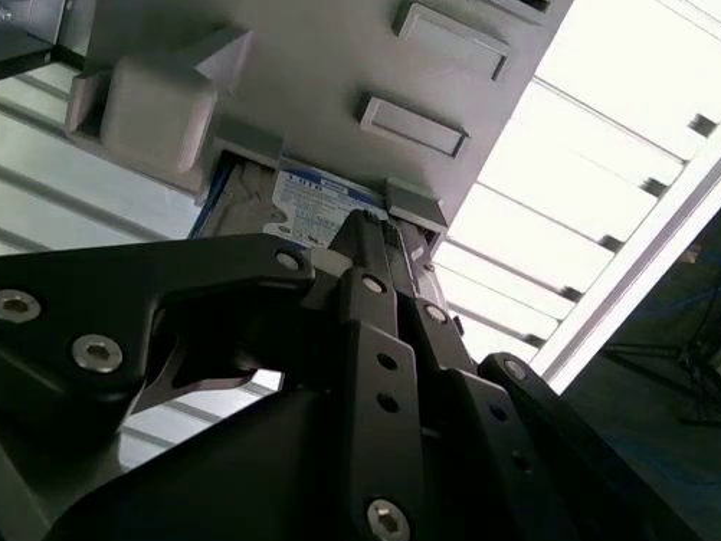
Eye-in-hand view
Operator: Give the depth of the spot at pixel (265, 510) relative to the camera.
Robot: Around 6.7 cm.
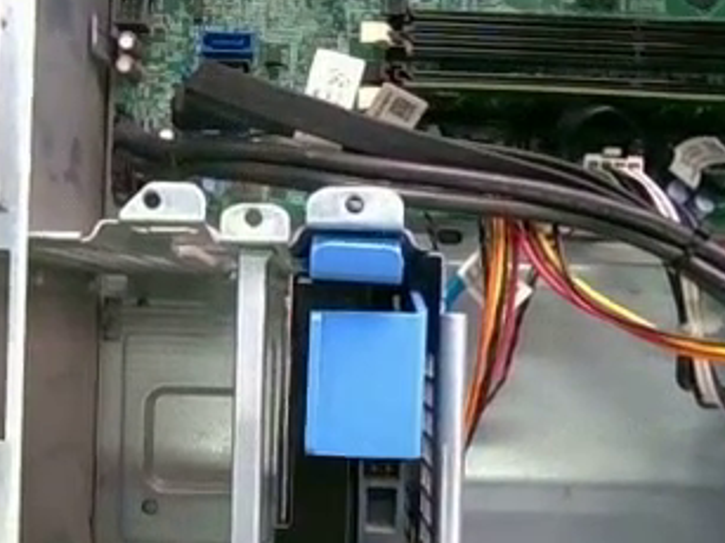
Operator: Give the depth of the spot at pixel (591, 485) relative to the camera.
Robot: Around 32.3 cm.
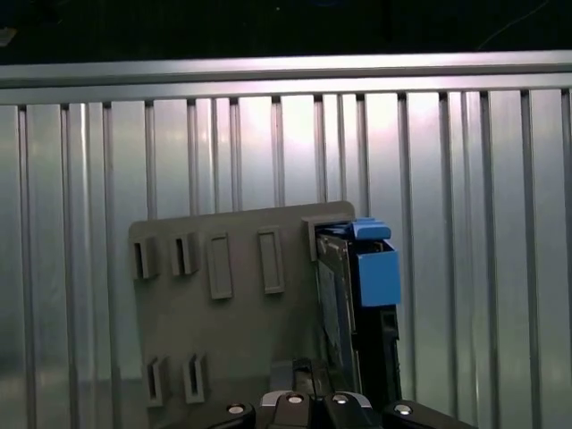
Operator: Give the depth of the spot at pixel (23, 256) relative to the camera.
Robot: Around 32.4 cm.
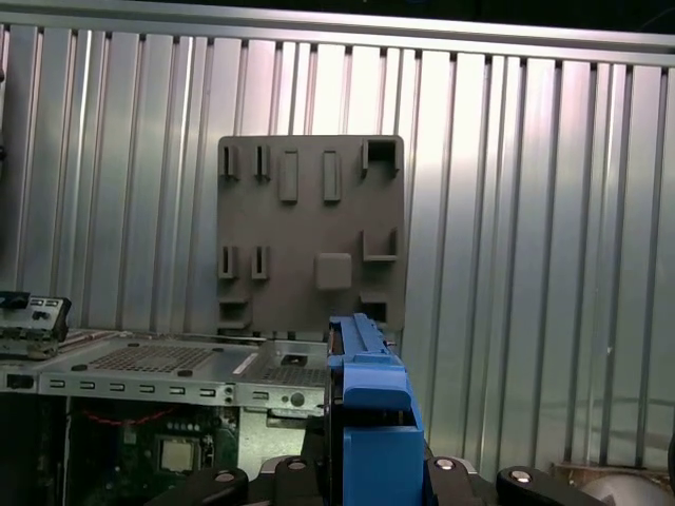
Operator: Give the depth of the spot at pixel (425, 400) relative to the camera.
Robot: Around 46.6 cm.
